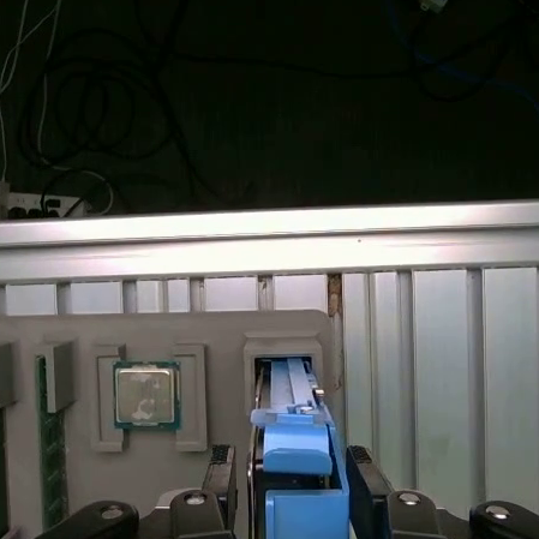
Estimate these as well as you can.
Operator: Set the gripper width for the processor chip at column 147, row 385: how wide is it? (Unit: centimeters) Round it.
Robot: 3 cm
